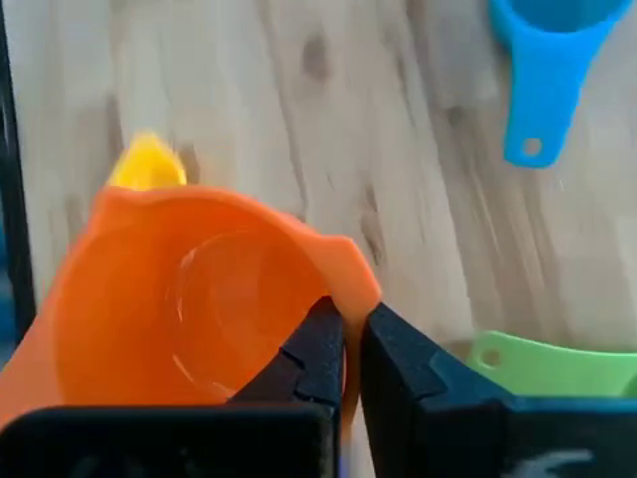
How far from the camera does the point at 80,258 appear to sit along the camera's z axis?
11.3 cm

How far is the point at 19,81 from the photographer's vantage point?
35.0cm

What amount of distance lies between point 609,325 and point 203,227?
0.244 metres

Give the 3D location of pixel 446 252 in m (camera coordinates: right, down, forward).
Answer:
(0.081, 0.009, 0.273)

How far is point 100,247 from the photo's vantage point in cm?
11.6

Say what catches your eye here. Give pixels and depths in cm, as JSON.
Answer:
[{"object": "green cup", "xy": [577, 372], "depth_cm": 22.5}]

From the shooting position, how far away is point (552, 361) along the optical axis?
0.229m

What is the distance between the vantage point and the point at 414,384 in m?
0.063

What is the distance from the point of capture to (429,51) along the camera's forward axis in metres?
0.284

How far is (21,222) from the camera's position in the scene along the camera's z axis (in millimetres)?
340

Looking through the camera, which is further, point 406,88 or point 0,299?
point 0,299

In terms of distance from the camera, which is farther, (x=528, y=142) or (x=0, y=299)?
(x=0, y=299)

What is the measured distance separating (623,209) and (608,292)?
0.050 m

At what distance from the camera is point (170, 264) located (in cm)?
13.6

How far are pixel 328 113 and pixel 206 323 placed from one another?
0.197 m

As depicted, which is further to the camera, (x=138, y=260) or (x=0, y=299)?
(x=0, y=299)

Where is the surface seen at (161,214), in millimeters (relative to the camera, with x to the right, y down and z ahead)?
(-45, -7, 120)

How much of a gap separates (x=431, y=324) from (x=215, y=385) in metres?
0.171
